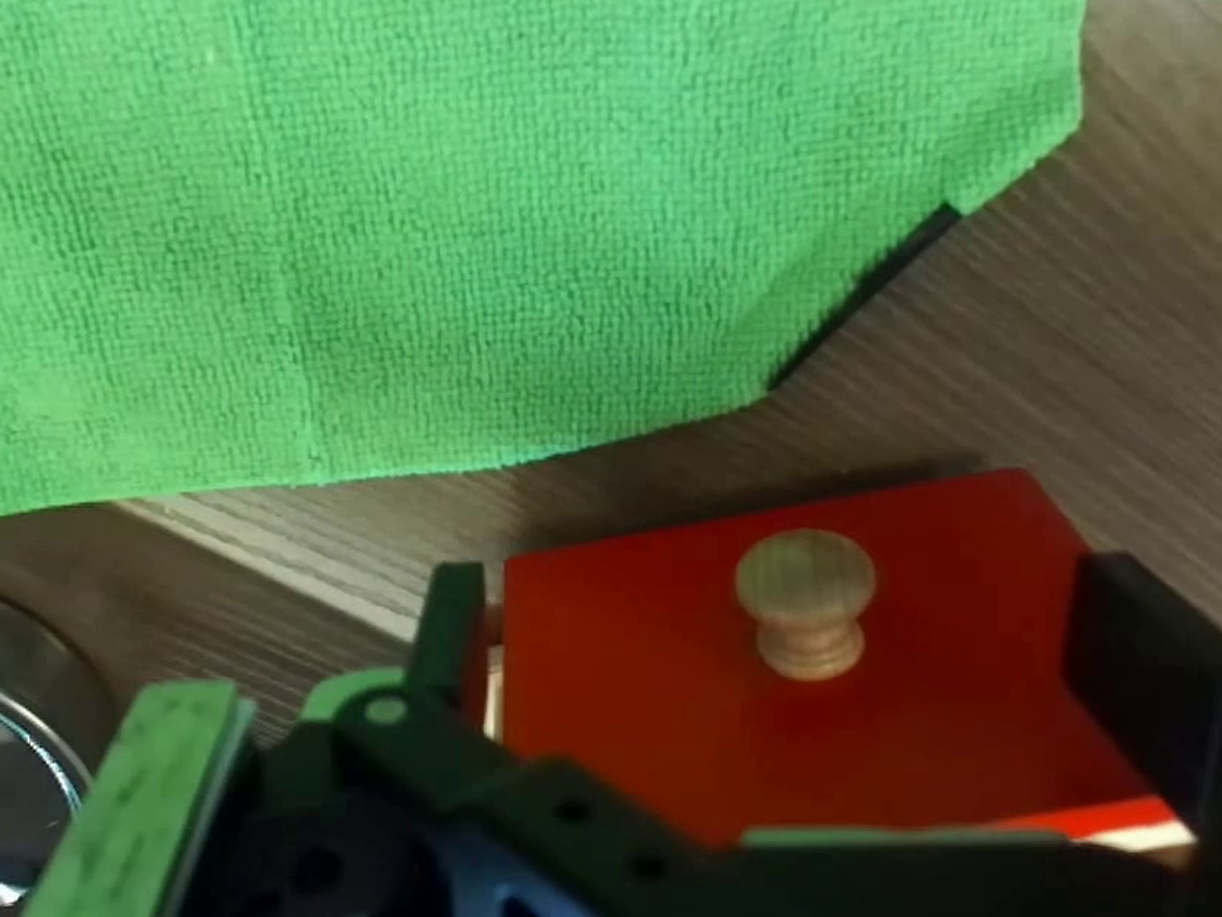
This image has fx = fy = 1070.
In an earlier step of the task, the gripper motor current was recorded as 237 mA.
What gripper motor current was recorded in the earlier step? The recorded gripper motor current was 237 mA.
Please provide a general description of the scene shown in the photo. A red object with a wooden knob on its surface lies between the dark jaws of a gripper, above a brown wood-grain surface. A bright green textured cloth covers much of the upper part of the view. Part of a shiny, curved object is visible at the lower left edge.
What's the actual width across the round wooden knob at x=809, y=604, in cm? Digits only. 2.1
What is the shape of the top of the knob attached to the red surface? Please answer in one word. Round
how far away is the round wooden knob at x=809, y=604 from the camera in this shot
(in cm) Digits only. 17.4
